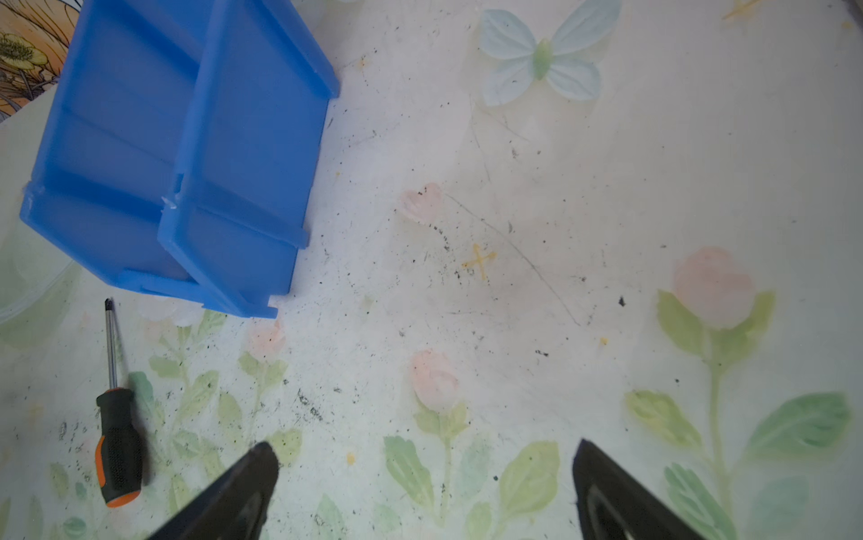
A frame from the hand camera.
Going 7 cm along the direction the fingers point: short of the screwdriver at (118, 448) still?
yes
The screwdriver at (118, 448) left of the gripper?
yes
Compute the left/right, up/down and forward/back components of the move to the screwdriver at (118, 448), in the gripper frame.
left: 28.4 cm, down: 16.8 cm, forward: 12.9 cm
